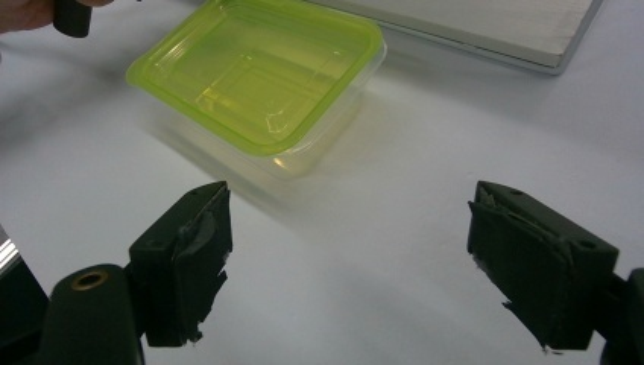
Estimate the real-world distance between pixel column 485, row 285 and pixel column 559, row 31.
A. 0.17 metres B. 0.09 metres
A. 0.17 metres
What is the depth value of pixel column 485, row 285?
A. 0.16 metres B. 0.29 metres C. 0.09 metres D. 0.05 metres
A. 0.16 metres
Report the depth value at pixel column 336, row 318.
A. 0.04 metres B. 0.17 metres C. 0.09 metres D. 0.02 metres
B. 0.17 metres
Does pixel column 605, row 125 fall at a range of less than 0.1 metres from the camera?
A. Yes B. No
B. No
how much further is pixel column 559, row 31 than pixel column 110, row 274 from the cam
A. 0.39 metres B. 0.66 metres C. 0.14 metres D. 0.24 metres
C. 0.14 metres
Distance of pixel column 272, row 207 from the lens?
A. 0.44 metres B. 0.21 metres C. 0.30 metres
B. 0.21 metres
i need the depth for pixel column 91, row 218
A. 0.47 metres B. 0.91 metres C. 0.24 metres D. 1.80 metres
C. 0.24 metres
